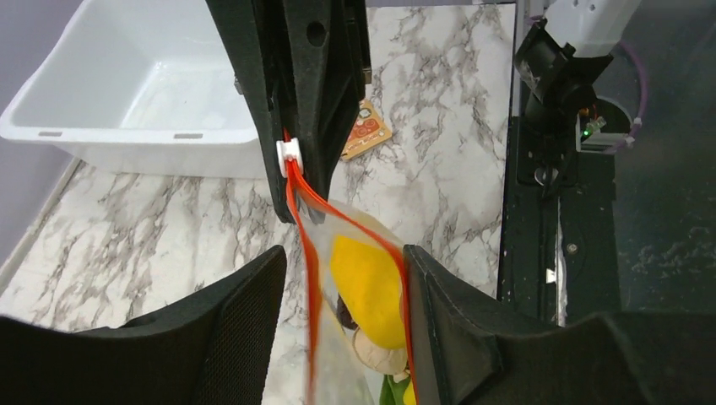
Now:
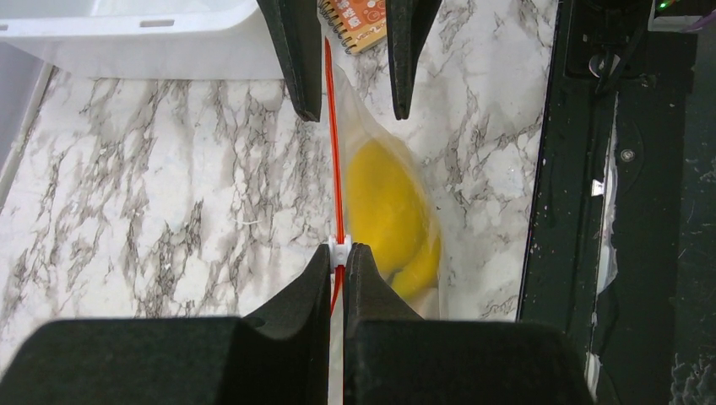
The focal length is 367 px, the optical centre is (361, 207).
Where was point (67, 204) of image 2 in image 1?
[71, 285]
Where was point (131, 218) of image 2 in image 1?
[132, 299]
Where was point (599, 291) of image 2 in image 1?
hidden
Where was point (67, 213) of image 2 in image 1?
[70, 294]
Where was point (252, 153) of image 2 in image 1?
[252, 241]
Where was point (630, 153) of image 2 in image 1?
[574, 247]
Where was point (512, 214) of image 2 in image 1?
hidden
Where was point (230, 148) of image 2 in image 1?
[232, 236]
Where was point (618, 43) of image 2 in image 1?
[555, 159]
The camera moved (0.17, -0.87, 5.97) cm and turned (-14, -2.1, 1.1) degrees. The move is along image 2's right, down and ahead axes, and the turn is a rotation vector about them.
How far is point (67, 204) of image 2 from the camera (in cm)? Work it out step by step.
Match in image 1: (71, 285)
Lens distortion: small
With the camera's turn undone = (71, 285) rotated by (14, 2.1, -1.1) degrees = (99, 198)
Parallax in x = 99 − 67 = 32 px
Pixels from centre = 99 − 361 = -262 px
Depth = (focal length × move right − pixels from centre × move ahead) ÷ parallax = (367 × 0.17 − (-262) × 5.97) ÷ 32 = (62.39 − (-1564.14)) ÷ 32 = 1626.53 ÷ 32 = 50.8 cm
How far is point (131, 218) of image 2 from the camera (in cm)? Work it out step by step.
Match in image 1: (132, 299)
Lens distortion: small
With the camera's turn undone = (132, 299) rotated by (14, 2.1, -1.1) degrees = (158, 211)
Parallax in x = 158 − 131 = 27 px
Pixels from centre = 158 − 361 = -203 px
Depth = (focal length × move right − pixels from centre × move ahead) ÷ parallax = (367 × 0.17 − (-203) × 5.97) ÷ 27 = (62.39 − (-1211.91)) ÷ 27 = 1274.3 ÷ 27 = 47.2 cm
